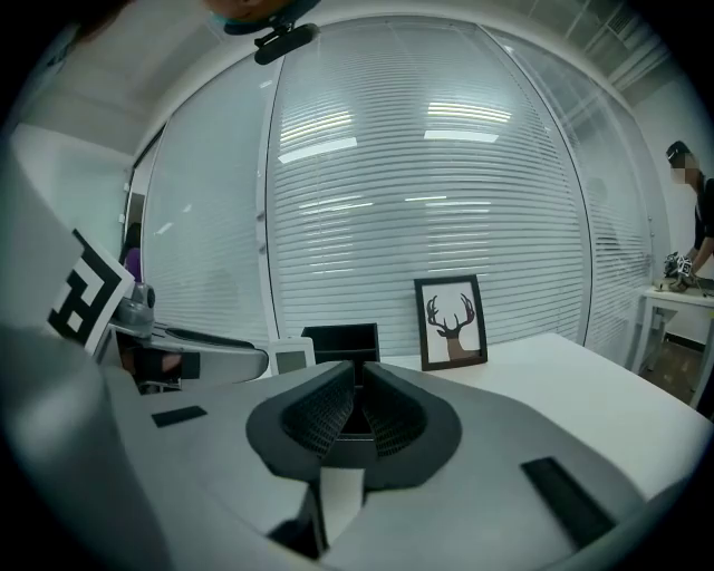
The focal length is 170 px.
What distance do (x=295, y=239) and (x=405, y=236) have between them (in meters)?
0.300

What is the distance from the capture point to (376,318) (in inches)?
17.17

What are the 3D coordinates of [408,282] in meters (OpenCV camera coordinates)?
(0.128, 0.002, 0.415)

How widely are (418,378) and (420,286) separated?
31.7 centimetres

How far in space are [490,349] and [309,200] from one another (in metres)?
0.638

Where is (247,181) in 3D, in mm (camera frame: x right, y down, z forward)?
(-368, -335, 451)

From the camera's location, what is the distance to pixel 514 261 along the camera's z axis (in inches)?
14.12

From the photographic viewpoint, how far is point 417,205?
0.394 meters

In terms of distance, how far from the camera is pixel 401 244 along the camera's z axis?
41.0 centimetres

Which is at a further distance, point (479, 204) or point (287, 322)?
point (287, 322)

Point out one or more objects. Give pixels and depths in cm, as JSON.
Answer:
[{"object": "remote", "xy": [292, 358], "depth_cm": 17.7}]

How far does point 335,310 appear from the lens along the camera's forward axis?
1.485 ft

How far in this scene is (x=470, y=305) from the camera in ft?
1.122

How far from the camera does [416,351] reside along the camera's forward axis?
41.8 centimetres

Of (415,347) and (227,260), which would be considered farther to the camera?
(227,260)

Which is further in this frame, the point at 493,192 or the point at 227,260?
the point at 227,260

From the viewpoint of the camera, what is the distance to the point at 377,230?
1.367ft

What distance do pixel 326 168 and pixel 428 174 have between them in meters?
0.281
